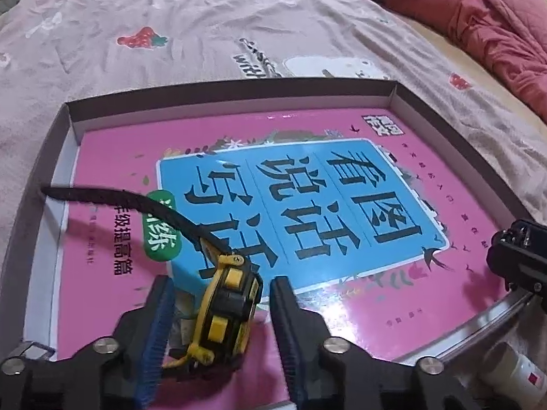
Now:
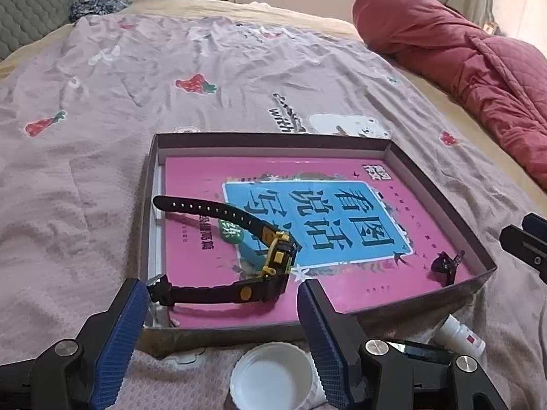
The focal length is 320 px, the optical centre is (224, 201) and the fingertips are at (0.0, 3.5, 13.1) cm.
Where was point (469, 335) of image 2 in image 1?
[531, 373]
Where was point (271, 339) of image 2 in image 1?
out of view
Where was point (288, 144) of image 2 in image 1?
[255, 94]
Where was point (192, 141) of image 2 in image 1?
[118, 105]
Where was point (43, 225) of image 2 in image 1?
out of view
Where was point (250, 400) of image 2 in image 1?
out of view
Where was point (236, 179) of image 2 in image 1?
[177, 152]
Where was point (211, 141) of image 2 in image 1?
[145, 101]
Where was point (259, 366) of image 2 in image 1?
out of view
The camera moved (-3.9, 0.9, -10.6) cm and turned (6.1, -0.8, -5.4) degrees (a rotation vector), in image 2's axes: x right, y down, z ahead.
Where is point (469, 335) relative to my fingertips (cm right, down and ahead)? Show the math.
Match in image 1: (531, 373)
Lens distortion: too large to triangulate
Depth by eye ≈ 18.2 cm
Right of the camera ≈ 19.5 cm
Down from the camera ≈ 10.7 cm
Offset = (right, down, depth) − fingertips = (19.5, 10.7, 18.2) − (0.0, 3.5, 13.1) = (19.5, 7.2, 5.1) cm
Between the fingers? no
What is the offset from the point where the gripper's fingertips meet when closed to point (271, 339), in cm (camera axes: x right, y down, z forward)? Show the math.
Match in image 1: out of view, so can't triangulate
Depth by eye ≈ 18.5 cm
Right of the camera ≈ 2.9 cm
Down from the camera ≈ 8.6 cm
Offset = (right, down, depth) − fingertips = (2.9, 8.6, 18.5) − (0.0, 3.5, 13.1) = (2.9, 5.1, 5.4) cm
Between the fingers? no
